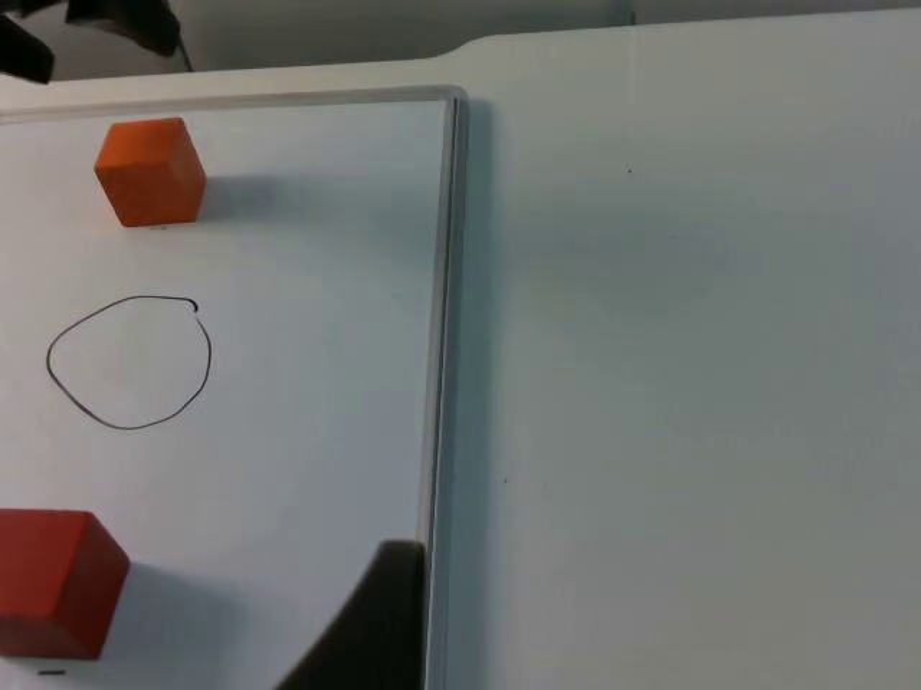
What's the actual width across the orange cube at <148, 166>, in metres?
0.067 m
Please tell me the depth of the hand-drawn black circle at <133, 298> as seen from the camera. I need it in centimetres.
54.5 cm
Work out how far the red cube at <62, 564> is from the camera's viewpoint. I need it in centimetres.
36.6 cm
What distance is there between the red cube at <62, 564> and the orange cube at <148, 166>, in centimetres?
28.0 cm
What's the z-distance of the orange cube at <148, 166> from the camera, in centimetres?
55.2 cm
